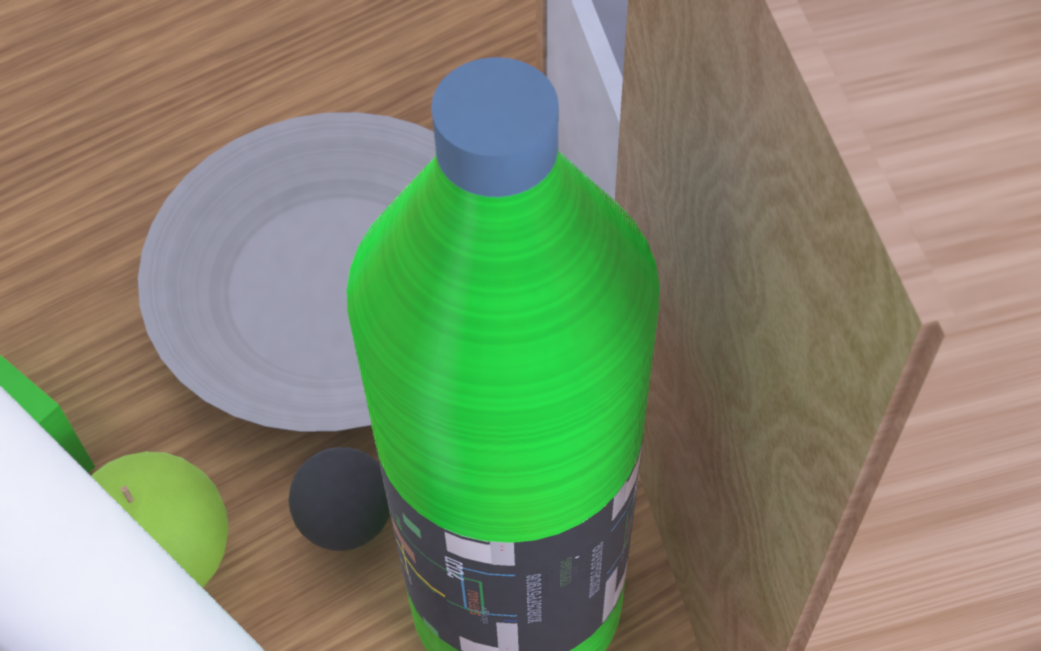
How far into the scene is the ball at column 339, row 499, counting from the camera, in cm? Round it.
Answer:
59 cm.
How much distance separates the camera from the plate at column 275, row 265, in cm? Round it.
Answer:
70 cm.
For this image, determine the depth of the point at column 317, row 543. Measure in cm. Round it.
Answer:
60 cm.
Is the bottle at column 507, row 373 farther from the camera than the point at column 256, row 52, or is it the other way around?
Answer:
The point at column 256, row 52.
